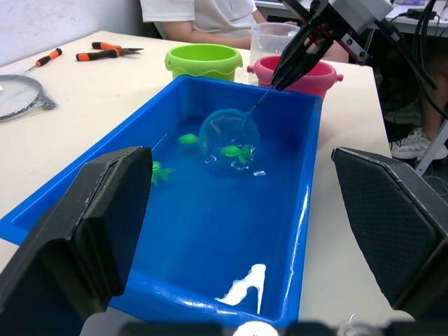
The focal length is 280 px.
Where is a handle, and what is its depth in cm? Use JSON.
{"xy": [87, 56], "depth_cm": 62.1}
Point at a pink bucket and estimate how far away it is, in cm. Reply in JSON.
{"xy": [323, 77], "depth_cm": 28.5}
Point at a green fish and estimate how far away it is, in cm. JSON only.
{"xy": [159, 173], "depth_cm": 31.0}
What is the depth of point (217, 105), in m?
0.37
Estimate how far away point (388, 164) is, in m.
0.07
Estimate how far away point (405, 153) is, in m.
1.40
